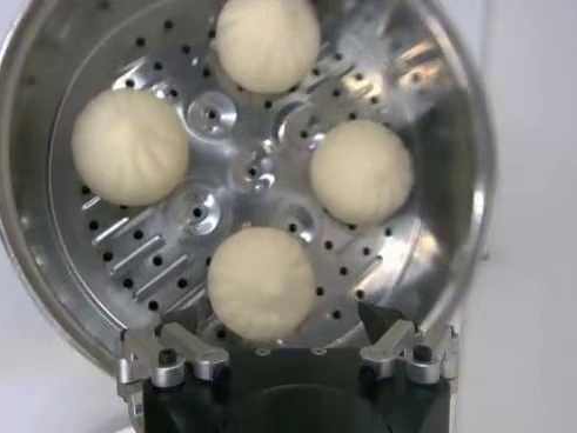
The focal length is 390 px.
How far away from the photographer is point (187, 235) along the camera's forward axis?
271mm

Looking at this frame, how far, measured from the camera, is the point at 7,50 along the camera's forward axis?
0.188 meters

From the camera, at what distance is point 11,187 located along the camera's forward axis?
188 millimetres

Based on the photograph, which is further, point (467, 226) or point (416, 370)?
point (467, 226)

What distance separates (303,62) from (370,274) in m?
0.160

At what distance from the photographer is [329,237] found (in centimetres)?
29.4

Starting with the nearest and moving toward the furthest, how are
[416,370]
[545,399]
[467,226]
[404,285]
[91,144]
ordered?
[416,370] → [91,144] → [467,226] → [404,285] → [545,399]

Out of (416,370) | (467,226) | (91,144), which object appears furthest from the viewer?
(467,226)

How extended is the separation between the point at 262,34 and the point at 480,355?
1.446 feet

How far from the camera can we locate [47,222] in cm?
23.3

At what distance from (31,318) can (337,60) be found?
1.235 ft

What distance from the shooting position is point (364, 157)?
259 mm

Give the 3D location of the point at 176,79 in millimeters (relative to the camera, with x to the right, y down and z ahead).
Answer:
(-82, -101, 281)

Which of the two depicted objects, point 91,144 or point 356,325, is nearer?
point 91,144

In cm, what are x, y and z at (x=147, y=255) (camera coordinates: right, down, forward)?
(-9.8, 2.7, 26.3)

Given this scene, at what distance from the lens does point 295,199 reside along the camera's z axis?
11.38 inches

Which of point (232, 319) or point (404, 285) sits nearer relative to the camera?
point (232, 319)

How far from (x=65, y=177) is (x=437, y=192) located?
0.258 metres

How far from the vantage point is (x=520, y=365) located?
48.8 centimetres

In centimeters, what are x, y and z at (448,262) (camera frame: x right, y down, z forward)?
(10.4, 3.0, 25.9)

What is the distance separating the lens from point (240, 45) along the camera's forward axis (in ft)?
0.846

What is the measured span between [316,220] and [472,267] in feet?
0.353

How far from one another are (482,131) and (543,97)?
14.58 inches
